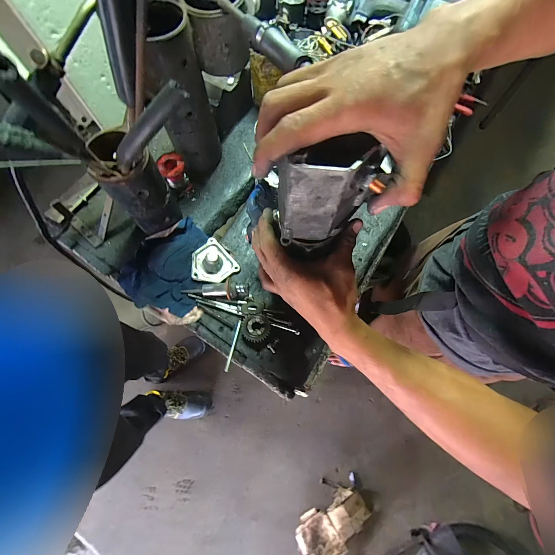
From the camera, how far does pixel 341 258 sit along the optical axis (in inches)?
11.81

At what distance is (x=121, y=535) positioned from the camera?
40.09 inches

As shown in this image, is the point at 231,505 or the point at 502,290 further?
the point at 231,505

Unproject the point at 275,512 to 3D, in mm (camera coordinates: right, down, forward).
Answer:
(-9, 911, 1040)

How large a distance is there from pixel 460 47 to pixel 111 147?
400 mm

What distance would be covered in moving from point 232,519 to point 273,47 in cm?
142.9

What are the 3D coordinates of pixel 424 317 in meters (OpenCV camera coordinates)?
(0.250, 0.067, 0.457)

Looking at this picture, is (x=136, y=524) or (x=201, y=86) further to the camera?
(x=136, y=524)

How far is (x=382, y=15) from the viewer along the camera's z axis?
591 millimetres

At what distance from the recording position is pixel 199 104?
0.44 meters

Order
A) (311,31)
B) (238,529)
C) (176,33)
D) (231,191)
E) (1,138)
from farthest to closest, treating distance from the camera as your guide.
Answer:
(238,529), (311,31), (231,191), (176,33), (1,138)

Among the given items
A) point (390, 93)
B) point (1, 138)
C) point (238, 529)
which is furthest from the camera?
point (238, 529)

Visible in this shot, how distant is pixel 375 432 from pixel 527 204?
1.12m

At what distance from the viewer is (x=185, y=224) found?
1.624 ft

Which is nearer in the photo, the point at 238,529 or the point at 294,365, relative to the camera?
the point at 294,365

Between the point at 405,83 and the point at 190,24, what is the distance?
0.35 metres

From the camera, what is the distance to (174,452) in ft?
3.65

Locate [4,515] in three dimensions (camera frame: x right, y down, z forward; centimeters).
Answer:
(-44.0, 38.5, 43.4)

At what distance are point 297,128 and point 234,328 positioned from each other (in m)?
0.34

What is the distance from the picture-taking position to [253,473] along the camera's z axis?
1.10 m

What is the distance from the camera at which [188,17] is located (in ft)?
1.16

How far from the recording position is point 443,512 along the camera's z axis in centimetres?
102.5

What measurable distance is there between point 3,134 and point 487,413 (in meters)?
0.52
